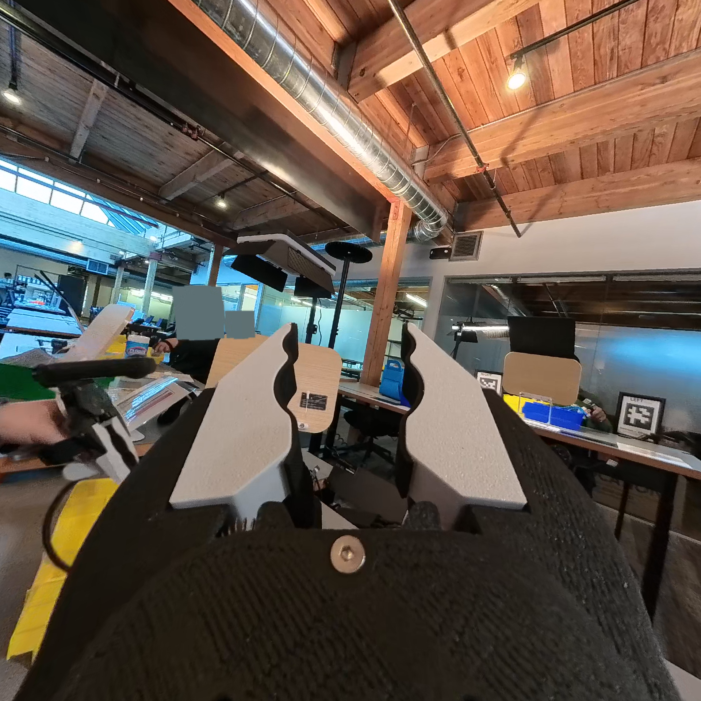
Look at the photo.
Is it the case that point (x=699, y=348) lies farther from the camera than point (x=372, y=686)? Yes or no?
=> Yes
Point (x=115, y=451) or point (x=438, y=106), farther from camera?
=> Point (x=438, y=106) lies farther out.
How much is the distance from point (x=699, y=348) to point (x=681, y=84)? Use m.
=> Around 2.13 m.
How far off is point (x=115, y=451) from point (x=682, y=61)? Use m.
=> Close to 3.62 m.
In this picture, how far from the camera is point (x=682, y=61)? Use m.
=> Somewhere near 1.96 m.
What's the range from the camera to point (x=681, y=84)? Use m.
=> Close to 1.96 m.
